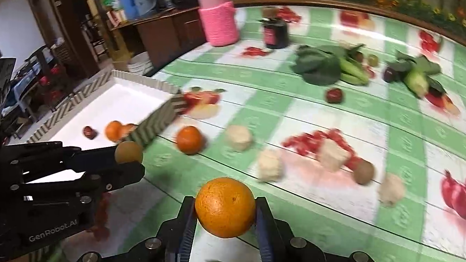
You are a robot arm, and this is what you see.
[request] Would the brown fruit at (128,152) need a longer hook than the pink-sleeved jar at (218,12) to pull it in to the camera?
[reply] no
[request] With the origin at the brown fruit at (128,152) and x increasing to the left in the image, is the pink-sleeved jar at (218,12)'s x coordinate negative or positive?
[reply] negative
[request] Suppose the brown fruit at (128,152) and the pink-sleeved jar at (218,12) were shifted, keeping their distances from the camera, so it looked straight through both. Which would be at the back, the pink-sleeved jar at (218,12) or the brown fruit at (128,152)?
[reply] the pink-sleeved jar
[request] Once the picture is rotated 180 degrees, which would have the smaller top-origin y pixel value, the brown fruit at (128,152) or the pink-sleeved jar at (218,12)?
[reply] the brown fruit
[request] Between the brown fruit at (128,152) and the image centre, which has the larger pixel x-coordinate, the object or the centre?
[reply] the centre
